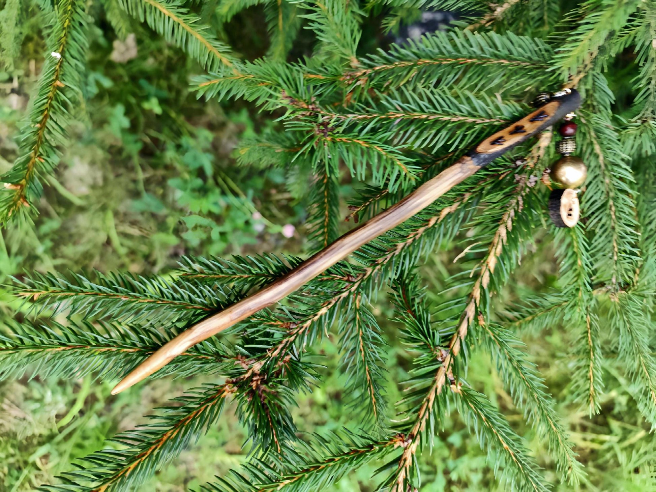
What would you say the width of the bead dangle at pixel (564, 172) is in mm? 15
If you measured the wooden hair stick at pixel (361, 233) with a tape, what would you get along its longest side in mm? 196
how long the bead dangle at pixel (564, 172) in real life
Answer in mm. 51
